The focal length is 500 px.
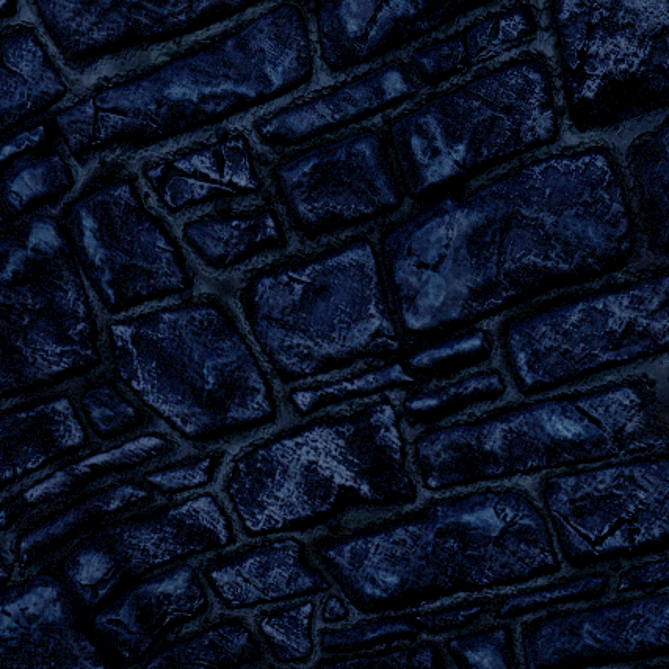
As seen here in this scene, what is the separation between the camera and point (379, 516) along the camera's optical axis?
110 inches

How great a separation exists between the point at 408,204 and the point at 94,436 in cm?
223

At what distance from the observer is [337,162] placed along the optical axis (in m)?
2.47

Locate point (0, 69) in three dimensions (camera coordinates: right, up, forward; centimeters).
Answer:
(-162, 129, 280)

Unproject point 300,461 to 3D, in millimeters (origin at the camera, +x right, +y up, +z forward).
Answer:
(-179, -729, 2845)

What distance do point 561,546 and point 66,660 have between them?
276cm

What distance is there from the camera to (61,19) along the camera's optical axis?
2.67m

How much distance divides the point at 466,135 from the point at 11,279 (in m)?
2.52

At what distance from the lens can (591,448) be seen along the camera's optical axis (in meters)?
2.42

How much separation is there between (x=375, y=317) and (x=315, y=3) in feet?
4.67

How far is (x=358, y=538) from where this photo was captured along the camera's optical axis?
2.85m

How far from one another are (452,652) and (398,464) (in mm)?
1278

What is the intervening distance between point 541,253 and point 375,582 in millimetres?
2088

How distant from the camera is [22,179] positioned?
2900 mm

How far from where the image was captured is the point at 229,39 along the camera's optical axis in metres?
2.49

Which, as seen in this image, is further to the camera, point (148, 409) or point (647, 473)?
point (148, 409)

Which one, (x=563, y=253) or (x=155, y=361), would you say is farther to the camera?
(x=155, y=361)

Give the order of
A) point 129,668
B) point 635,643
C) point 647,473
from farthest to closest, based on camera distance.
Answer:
point 129,668, point 635,643, point 647,473

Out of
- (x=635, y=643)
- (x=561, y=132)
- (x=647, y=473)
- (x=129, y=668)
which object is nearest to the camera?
(x=561, y=132)

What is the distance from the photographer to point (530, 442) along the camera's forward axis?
2494mm

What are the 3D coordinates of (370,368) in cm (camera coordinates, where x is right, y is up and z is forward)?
(20, -19, 263)

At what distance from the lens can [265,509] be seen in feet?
9.73
